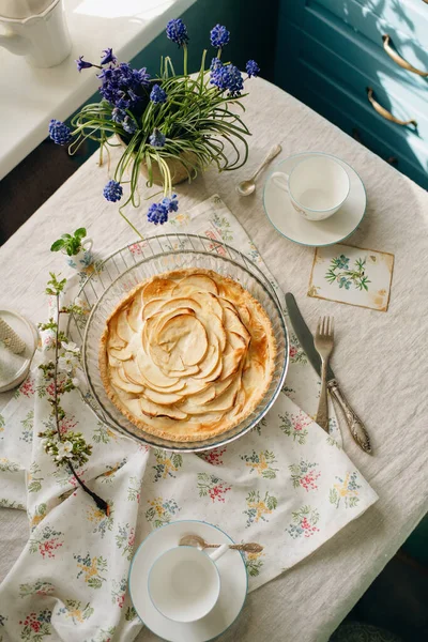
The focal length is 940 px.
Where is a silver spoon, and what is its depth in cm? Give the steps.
Location: (232, 546)
Opposite edges: (180, 539), (262, 549)
Size in the image = sqrt((262 - 180)^2 + (549 - 539)^2) = 83 px
Actual size: about 10.3 cm
Depth = focal length * actual size / size in the image = 940 * 10.3 / 83 = 116.7 cm
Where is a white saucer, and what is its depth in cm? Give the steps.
Location: (311, 227)
Opposite edges: (263, 202), (363, 215)
Size in the image = sqrt((363 - 263)^2 + (215 - 202)^2) = 101 px
Actual size: about 14.0 cm
Depth = focal length * actual size / size in the image = 940 * 14.0 / 101 = 130.3 cm
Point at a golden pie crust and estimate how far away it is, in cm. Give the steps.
Location: (187, 355)
Opposite edges: (106, 390), (269, 319)
Size in the image = sqrt((269 - 106)^2 + (390 - 319)^2) = 178 px
Actual size: about 23.5 cm
Depth = focal length * actual size / size in the image = 940 * 23.5 / 178 = 124.1 cm
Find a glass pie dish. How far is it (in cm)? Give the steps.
Location: (154, 264)
Opposite edges: (107, 260), (265, 412)
Size in the image = sqrt((265 - 107)^2 + (412 - 260)^2) = 219 px
Actual size: about 30.2 cm
Depth = focal length * actual size / size in the image = 940 * 30.2 / 219 = 129.6 cm
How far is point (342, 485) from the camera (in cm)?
119.3
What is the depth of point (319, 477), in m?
1.207
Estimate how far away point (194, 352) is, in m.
1.252
